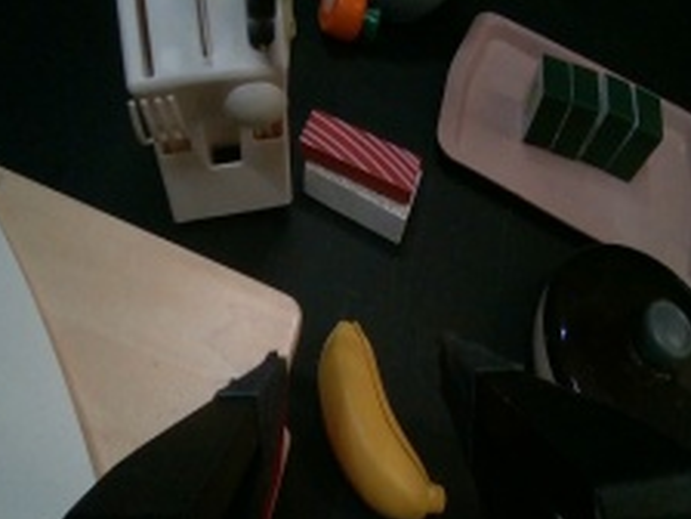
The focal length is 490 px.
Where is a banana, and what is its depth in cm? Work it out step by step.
Pixel: (377, 427)
Endpoints: (330, 447), (393, 415)
Size in the image = sqrt((393 - 330)^2 + (447 - 415)^2) = 71 px
Real size: about 3.4 cm
Distance = focal length * real size / size in the image = 490 * 3.4 / 71 = 23.5 cm
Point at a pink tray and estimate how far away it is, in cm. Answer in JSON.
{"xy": [513, 112], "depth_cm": 39.5}
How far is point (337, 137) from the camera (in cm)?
30.8
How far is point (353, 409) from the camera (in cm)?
24.1
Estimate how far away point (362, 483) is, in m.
0.237
